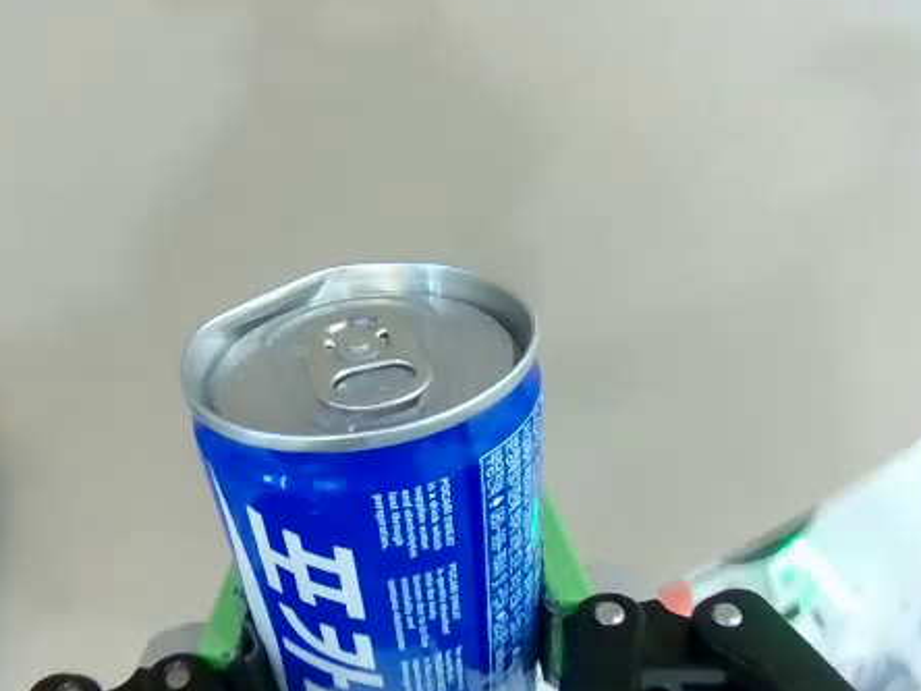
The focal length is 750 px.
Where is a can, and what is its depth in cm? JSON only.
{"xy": [368, 401], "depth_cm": 9.4}
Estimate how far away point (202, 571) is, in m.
0.297
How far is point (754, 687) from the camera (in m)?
0.085
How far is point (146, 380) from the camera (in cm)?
25.9
